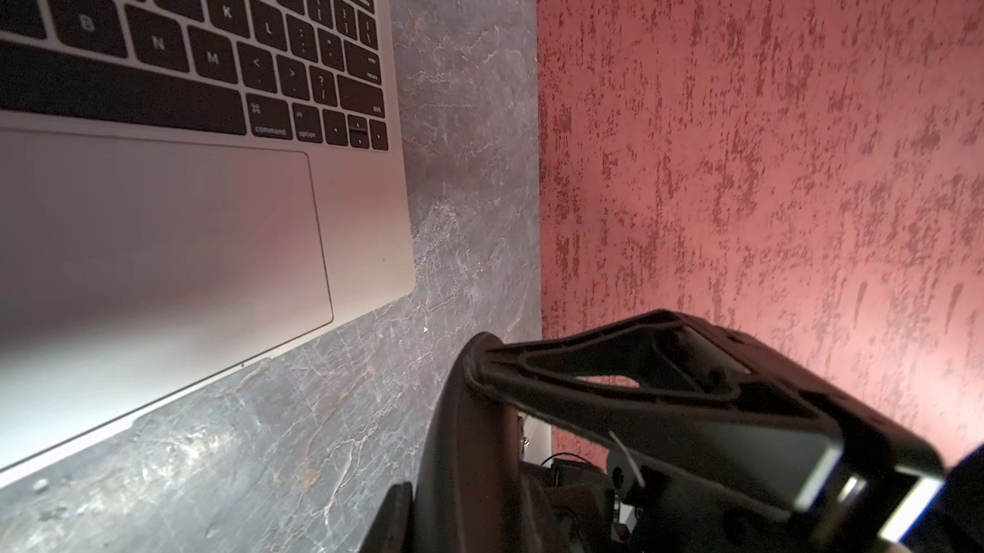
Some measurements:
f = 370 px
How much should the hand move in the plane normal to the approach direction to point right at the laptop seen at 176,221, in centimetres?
10.6 cm to the left; 4.8 cm up
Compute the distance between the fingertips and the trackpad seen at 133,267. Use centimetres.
approximately 13.0 cm
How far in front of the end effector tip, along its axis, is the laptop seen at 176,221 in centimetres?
approximately 7.0 cm
